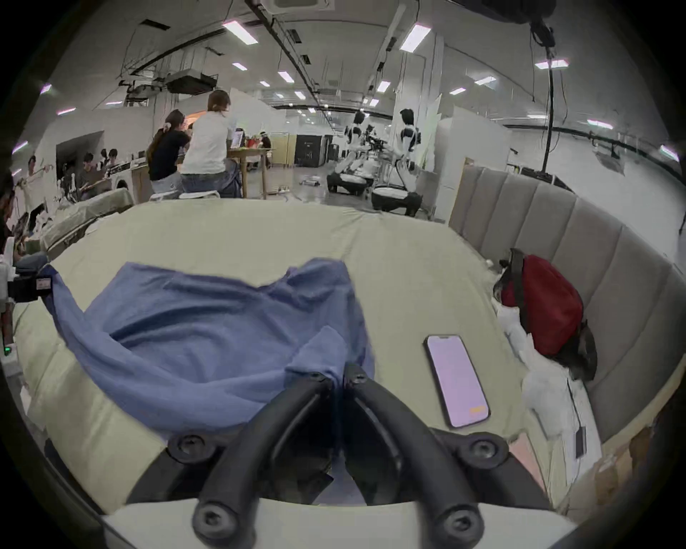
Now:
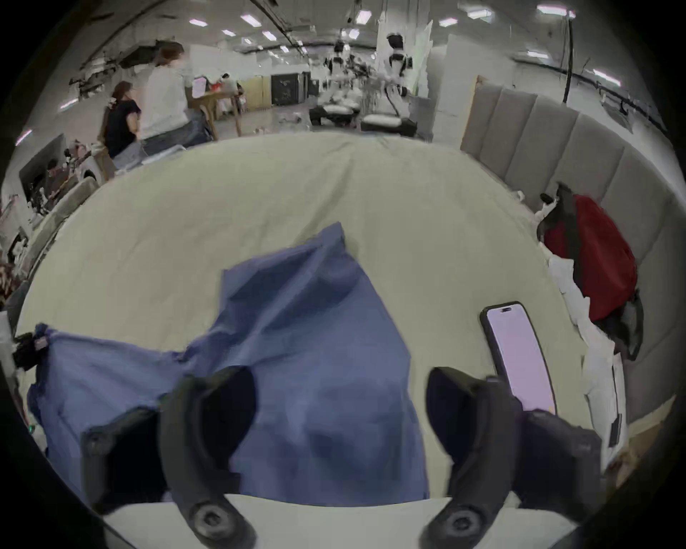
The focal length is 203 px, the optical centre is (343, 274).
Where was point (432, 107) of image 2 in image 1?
[437, 180]
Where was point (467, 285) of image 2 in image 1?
[418, 320]
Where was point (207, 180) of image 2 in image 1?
[247, 232]
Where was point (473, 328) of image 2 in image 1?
[416, 344]
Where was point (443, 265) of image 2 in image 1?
[403, 308]
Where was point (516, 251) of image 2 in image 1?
[468, 303]
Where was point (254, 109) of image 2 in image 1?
[279, 166]
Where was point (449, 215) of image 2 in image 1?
[417, 278]
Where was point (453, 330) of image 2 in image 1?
[402, 343]
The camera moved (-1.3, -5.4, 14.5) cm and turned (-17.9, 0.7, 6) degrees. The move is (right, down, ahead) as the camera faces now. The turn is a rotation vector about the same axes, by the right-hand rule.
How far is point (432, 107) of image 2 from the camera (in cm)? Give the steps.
Same point in image 1: (437, 180)
Lens distortion: too large to triangulate
Estimated depth ≈ 191.1 cm
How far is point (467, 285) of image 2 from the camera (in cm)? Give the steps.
Same point in image 1: (418, 320)
Lens distortion: too large to triangulate
Estimated depth ≈ 21.3 cm
